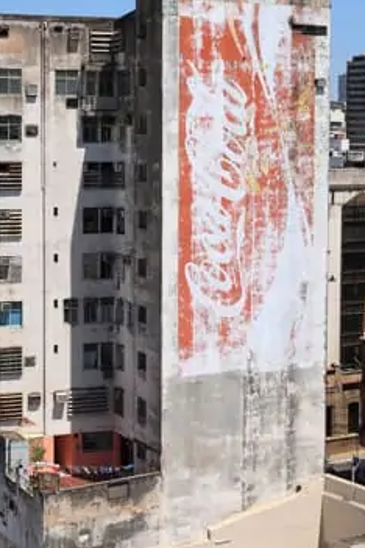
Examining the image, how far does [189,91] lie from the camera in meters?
49.0

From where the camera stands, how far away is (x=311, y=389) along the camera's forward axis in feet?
176

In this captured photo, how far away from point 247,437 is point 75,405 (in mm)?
7404

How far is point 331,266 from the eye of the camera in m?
75.5

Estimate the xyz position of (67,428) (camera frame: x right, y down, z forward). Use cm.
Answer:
(-480, 645, 5366)

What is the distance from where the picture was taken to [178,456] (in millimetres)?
49909

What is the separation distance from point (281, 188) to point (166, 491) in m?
13.0

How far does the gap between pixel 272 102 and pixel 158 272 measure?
841cm

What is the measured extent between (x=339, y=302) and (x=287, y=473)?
24.6 metres

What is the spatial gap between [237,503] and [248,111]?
617 inches

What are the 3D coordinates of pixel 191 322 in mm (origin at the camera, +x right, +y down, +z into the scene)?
(334, 1882, 49862)

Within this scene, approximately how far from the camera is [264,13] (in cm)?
5051

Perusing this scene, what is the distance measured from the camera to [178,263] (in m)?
49.4

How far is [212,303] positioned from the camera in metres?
50.3

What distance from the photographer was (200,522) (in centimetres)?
5048

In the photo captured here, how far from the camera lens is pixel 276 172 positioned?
5178 centimetres

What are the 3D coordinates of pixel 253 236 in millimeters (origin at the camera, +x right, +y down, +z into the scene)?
(2859, -1509, 51355)

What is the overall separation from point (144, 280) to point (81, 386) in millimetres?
6003
